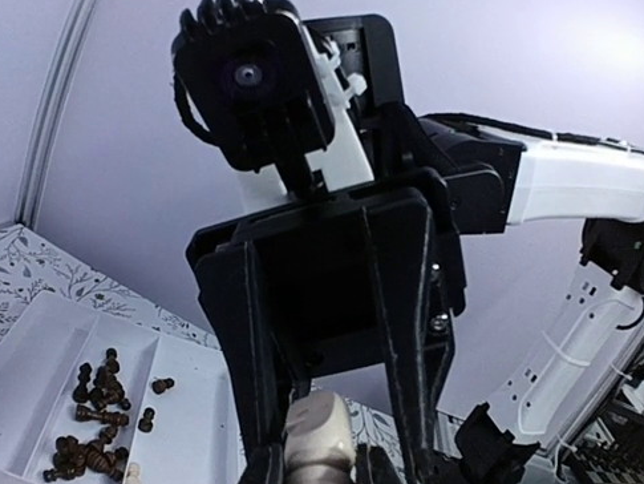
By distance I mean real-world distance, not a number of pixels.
Length of the straight line joining the spot at pixel (178, 367) and the spot at pixel (557, 152)? Roughly is fine.
475 millimeters
Tell me which of the spot at pixel (82, 93) and the spot at pixel (557, 152) is more distant from the lens.
the spot at pixel (82, 93)
Which one is more in the foreground, the spot at pixel (480, 212) or the spot at pixel (630, 470)?
the spot at pixel (480, 212)
For this image, determine the depth of the spot at pixel (178, 367). Roughly is fine.
529 millimeters
Between the spot at pixel (395, 204) and the spot at pixel (535, 177), which is at greater depth?
the spot at pixel (535, 177)
